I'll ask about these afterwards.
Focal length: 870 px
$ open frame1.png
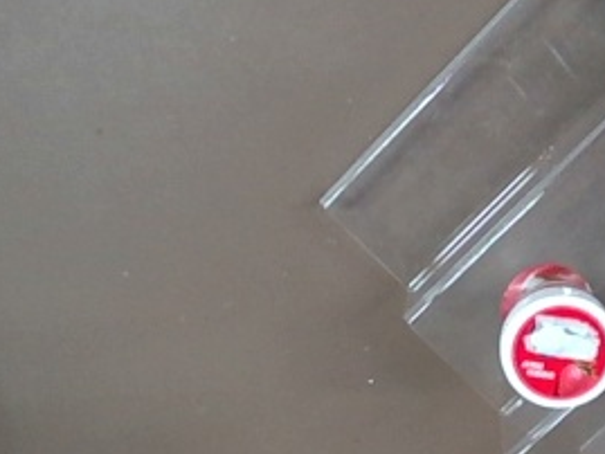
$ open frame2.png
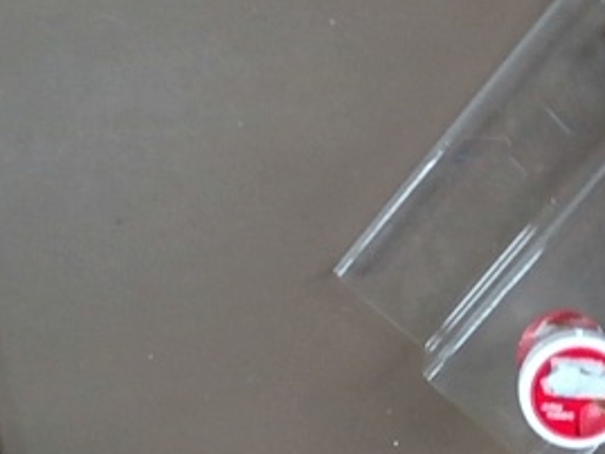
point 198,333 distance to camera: 60 centimetres
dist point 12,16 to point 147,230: 16 centimetres
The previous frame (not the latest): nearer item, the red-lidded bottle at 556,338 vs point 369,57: the red-lidded bottle at 556,338
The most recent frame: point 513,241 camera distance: 55 centimetres
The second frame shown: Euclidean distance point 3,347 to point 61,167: 13 centimetres
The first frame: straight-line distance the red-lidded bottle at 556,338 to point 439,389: 20 centimetres
